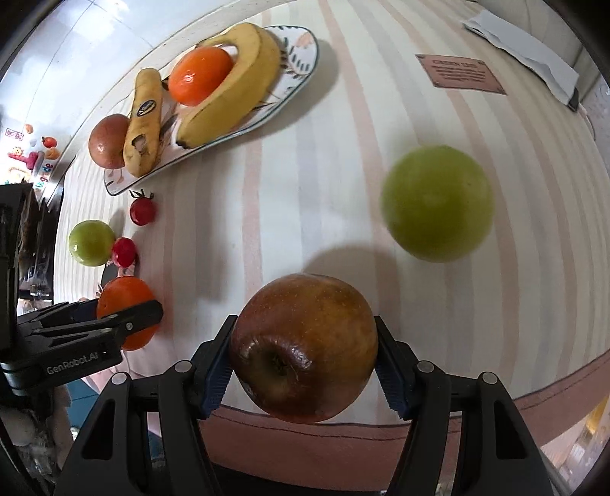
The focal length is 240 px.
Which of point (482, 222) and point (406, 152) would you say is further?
point (406, 152)

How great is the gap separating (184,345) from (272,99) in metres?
0.208

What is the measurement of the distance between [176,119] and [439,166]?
0.251 metres

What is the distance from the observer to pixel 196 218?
0.171m

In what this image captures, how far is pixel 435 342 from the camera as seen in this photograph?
112 millimetres

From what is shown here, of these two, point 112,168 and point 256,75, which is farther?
point 112,168

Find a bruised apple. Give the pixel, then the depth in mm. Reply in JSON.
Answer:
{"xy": [304, 349], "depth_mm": 72}

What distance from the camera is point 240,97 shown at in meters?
0.135

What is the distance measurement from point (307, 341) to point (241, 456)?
0.517ft

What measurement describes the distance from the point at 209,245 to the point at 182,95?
0.455ft

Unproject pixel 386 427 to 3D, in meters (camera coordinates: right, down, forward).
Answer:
(0.052, 0.104, 0.112)

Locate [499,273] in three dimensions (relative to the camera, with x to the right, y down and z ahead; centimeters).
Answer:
(11.6, 0.8, 10.3)

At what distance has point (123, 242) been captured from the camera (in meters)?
0.180

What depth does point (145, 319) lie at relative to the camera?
0.138 metres

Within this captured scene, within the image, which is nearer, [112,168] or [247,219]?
[247,219]

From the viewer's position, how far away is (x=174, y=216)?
0.591ft

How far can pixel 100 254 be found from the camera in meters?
0.188

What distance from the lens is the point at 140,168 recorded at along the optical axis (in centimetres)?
15.5
